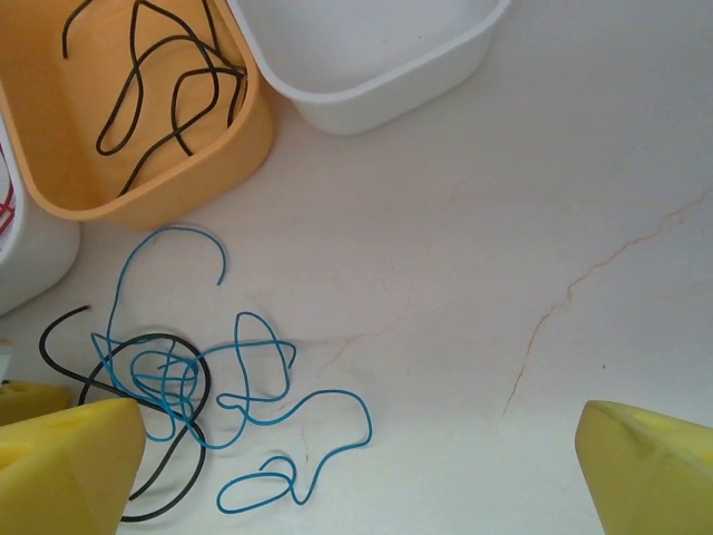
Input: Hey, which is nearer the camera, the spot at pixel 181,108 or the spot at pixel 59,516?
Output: spot at pixel 59,516
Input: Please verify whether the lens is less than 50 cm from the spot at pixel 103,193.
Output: yep
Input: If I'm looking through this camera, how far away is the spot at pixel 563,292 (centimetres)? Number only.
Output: 26.6
